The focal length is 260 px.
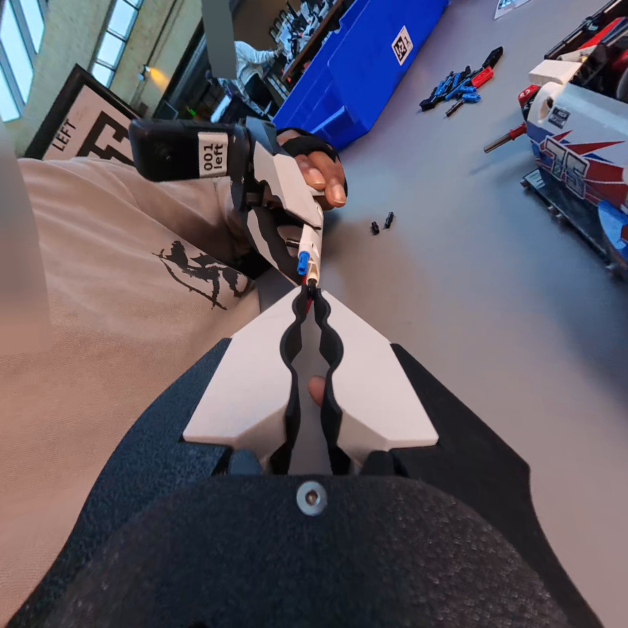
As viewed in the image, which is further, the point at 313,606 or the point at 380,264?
the point at 380,264

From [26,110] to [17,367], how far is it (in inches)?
245.61

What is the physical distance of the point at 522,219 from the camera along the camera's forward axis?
6.17 inches

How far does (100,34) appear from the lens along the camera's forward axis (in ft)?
12.205

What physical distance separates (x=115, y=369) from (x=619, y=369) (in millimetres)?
304

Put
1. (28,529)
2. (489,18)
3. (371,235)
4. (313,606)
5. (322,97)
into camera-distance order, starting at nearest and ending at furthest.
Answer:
(313,606) → (28,529) → (371,235) → (489,18) → (322,97)

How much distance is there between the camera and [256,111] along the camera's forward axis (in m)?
2.770

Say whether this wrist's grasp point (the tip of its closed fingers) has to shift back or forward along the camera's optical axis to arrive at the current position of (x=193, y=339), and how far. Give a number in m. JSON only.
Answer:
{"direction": "forward", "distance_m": 0.125}

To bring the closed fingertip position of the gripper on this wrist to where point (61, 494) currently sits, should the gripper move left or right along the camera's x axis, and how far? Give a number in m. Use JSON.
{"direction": "left", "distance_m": 0.152}

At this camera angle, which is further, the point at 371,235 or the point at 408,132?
the point at 408,132

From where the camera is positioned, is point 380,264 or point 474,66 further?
point 474,66

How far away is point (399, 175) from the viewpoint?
27.9 cm

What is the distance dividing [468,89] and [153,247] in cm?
38.6

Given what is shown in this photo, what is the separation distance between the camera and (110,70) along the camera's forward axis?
4937 mm

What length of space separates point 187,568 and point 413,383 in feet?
0.212

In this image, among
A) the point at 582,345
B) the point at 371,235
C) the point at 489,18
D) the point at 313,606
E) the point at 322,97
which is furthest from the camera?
the point at 322,97

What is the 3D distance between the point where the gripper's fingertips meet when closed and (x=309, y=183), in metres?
0.093

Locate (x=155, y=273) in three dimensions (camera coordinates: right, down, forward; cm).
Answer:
(-18.1, -4.6, 30.1)

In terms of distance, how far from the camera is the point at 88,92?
1.959ft

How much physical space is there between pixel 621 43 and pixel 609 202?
52mm

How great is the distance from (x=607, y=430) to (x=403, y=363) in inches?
3.17

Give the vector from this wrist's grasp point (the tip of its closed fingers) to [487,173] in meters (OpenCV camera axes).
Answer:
(0.127, -0.088, 0.040)

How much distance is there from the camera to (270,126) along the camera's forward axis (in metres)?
0.199

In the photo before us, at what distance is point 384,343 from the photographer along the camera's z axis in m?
0.094

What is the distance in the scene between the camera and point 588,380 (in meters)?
0.104

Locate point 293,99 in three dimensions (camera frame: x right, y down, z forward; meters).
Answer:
(-0.040, -0.426, 0.524)

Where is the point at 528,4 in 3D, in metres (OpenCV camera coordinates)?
(0.214, -0.309, 0.263)
